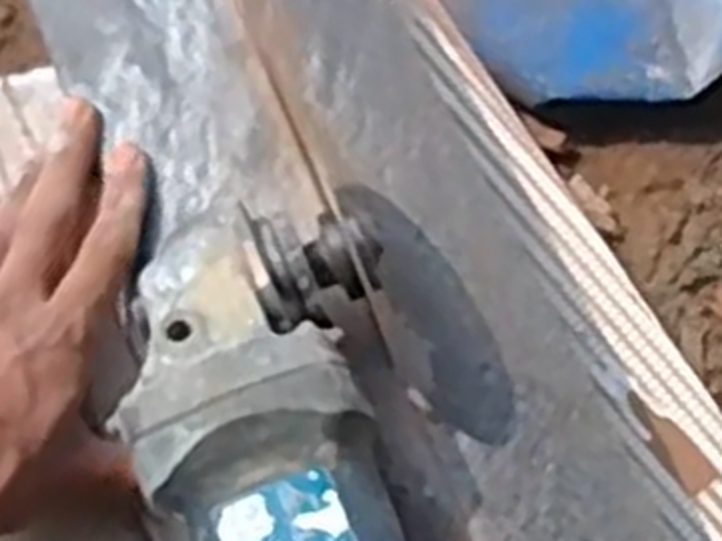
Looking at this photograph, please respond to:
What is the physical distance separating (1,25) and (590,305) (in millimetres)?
290

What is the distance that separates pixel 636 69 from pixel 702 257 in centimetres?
8.2

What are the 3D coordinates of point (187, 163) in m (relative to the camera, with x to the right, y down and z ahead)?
(-0.062, -0.039, 0.527)

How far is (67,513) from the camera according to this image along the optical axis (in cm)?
50.9

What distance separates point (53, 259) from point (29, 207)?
0.077ft

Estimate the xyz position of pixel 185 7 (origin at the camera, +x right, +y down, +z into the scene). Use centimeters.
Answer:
(-6.4, -9.8, 54.4)

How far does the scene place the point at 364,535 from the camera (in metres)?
0.424

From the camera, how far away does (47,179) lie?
1.701 ft

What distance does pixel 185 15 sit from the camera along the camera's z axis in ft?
1.783

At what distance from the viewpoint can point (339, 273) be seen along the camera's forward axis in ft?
1.539

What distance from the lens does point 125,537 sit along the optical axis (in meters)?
0.507

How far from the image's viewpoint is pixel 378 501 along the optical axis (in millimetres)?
434

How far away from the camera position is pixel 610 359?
1.807 feet

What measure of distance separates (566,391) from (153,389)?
14.6 cm

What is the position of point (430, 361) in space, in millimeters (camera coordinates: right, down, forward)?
(25, 32, 501)

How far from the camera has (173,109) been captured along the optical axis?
534 millimetres

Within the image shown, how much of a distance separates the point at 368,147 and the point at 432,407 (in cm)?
9.9
